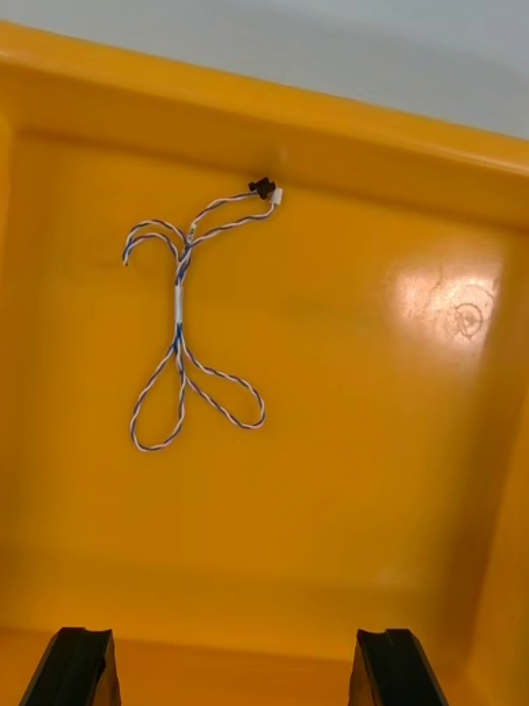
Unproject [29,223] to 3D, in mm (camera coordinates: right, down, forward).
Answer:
(-122, -67, 275)

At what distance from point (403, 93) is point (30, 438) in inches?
10.86

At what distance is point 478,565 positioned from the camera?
1.061 ft

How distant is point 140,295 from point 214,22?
147mm

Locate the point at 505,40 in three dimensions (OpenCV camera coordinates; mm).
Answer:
(133, -173, 312)

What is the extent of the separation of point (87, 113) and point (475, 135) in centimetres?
17.9

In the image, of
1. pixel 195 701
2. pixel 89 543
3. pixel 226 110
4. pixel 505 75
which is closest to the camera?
pixel 226 110

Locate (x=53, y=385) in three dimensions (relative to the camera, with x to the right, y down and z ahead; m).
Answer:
(-0.112, 0.017, 0.280)

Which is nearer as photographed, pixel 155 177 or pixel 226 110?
pixel 226 110

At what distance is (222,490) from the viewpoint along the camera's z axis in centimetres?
29.7

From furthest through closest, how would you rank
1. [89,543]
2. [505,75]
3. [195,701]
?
[505,75]
[89,543]
[195,701]

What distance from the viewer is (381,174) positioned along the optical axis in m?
0.276

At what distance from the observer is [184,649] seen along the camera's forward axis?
297mm

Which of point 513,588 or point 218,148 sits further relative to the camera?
point 513,588

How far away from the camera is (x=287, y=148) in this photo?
0.858 ft

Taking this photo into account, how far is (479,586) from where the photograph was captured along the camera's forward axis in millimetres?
324

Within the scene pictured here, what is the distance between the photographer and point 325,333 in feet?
0.990

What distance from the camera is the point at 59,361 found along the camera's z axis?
0.918 feet

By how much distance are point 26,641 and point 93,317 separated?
183mm

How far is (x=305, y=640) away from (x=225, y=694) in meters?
0.059

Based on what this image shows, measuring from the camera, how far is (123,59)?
0.226m

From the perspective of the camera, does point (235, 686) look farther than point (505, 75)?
No

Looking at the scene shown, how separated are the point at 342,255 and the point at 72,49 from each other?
6.35 inches
